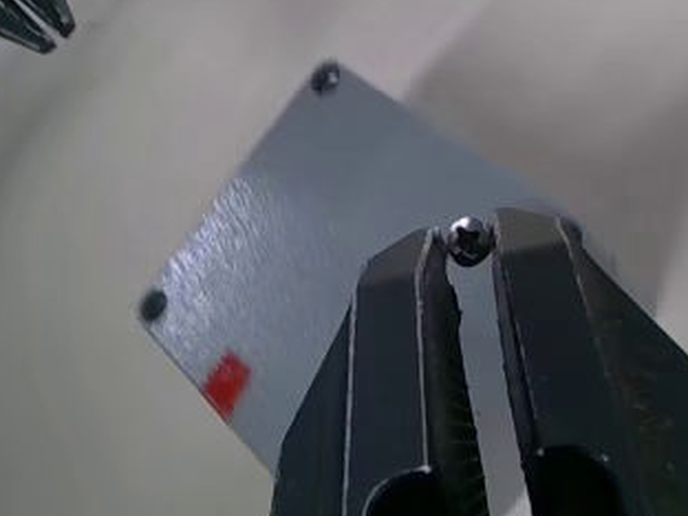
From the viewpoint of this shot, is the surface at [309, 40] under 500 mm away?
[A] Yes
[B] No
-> A
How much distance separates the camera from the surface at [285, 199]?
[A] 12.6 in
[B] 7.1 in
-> B
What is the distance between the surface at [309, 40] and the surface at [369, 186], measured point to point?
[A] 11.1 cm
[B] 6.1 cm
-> A
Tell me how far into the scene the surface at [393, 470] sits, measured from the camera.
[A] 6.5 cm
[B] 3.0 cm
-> A
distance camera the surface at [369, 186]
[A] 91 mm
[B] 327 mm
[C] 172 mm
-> C
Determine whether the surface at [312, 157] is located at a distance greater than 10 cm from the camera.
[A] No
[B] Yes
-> B
